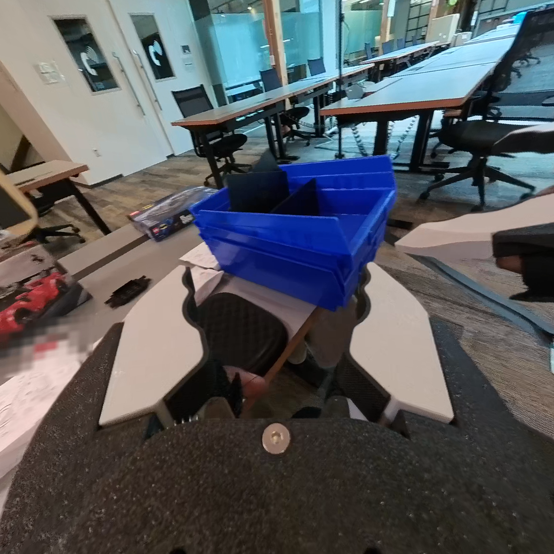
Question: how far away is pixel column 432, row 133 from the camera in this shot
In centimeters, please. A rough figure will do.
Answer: 274

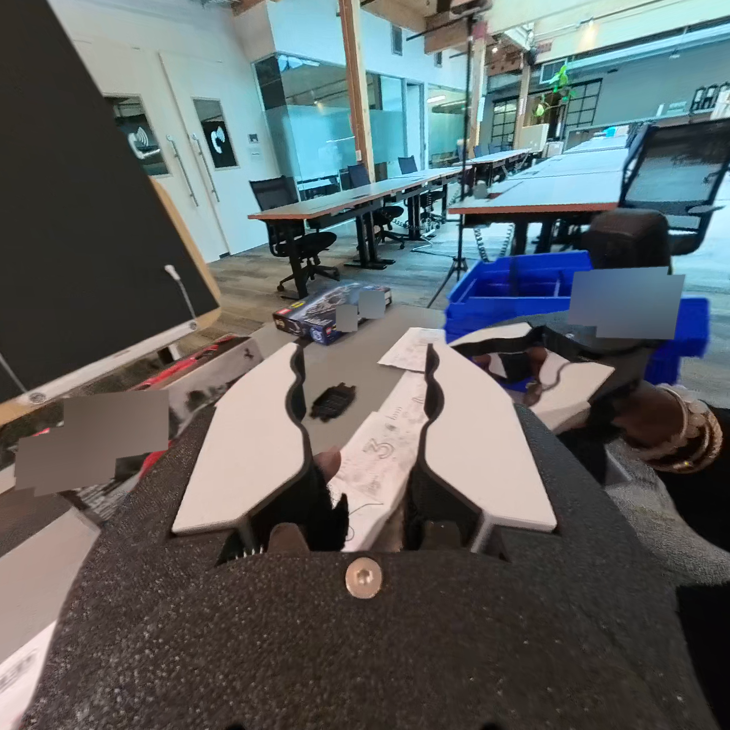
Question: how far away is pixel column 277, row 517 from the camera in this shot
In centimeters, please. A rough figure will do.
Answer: 7

